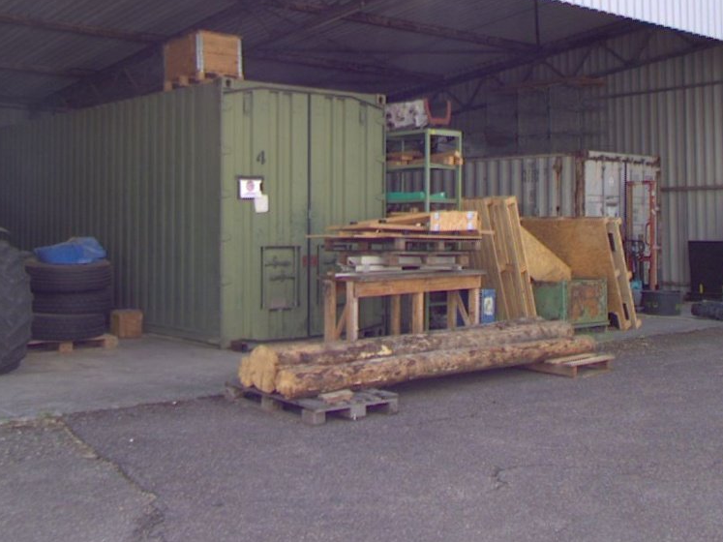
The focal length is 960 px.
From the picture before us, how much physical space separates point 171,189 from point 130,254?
127 centimetres

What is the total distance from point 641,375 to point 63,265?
583 centimetres

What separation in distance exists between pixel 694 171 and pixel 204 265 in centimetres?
1086

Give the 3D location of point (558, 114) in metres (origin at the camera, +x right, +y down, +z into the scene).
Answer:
(4.06, -3.12, 19.92)

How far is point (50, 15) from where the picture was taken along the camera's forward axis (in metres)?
15.7

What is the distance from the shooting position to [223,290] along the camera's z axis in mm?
10287

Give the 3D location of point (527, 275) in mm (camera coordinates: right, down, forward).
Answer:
(2001, 44, 11819)

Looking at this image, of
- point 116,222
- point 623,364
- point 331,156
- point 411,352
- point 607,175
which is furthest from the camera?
point 607,175

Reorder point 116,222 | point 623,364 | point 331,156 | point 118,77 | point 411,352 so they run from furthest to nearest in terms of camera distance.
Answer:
point 118,77 > point 116,222 > point 331,156 > point 623,364 > point 411,352

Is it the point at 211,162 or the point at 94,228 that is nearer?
the point at 211,162

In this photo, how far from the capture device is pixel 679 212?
18.1m

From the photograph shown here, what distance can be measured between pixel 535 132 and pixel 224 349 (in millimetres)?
10868

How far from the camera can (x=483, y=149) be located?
1894 centimetres

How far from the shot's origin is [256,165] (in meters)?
10.5

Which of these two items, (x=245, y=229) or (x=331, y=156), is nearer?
(x=245, y=229)

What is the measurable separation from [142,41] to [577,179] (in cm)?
829

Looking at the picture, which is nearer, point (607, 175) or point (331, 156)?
point (331, 156)

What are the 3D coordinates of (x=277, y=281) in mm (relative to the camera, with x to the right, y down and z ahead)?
(-960, 104, 10805)

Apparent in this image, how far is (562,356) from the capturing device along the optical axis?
9.16 meters

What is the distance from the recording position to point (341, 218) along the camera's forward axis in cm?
1145

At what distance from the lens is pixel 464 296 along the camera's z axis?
1178 cm

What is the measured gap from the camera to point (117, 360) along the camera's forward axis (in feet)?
31.3

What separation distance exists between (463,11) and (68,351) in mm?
10376
